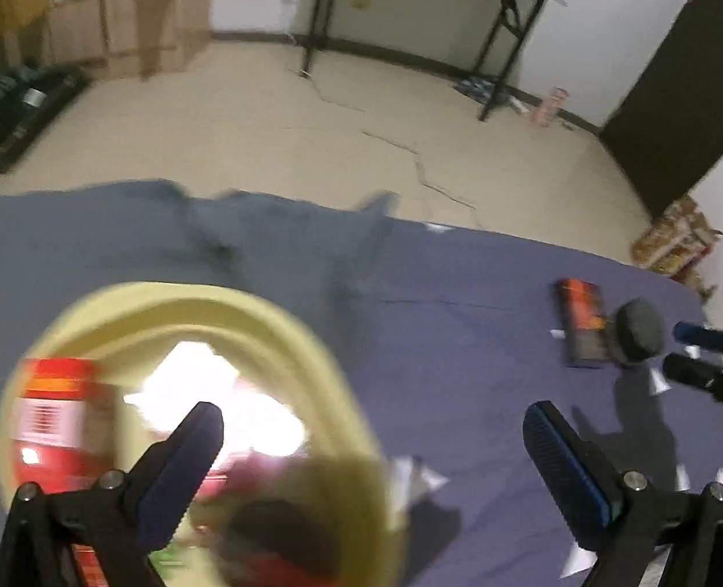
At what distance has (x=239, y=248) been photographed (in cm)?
24.9

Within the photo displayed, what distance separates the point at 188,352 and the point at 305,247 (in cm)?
11.4

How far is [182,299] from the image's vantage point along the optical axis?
0.664 ft

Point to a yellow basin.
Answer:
(341, 385)

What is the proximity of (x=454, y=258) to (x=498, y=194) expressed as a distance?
991mm

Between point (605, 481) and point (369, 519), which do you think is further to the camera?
point (369, 519)

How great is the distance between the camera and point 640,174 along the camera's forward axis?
145.8 centimetres

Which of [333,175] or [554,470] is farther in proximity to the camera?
[333,175]

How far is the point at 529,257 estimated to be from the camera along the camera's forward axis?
34.1 cm

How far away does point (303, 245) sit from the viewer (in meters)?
0.262

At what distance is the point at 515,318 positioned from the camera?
0.990 feet

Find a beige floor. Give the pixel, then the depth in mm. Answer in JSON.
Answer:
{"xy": [318, 142], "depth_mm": 1076}

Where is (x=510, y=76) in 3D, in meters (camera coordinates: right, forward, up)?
(0.810, 1.568, 1.201)

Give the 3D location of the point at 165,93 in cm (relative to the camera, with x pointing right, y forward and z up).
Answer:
(-76.2, 106.4, 77.5)

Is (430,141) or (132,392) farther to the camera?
(430,141)

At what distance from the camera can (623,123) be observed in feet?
5.026

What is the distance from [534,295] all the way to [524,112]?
5.645 feet

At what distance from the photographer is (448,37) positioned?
1.410 metres

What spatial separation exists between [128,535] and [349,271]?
0.226m
